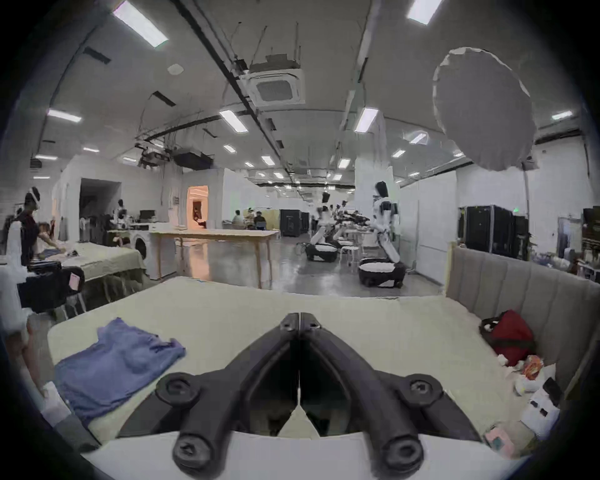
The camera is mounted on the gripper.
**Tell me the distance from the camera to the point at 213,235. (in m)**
Roughly 1.9m from the viewpoint.

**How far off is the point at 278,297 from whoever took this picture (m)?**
It's about 1.0m away.

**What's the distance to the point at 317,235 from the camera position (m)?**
The depth is 3.9m.

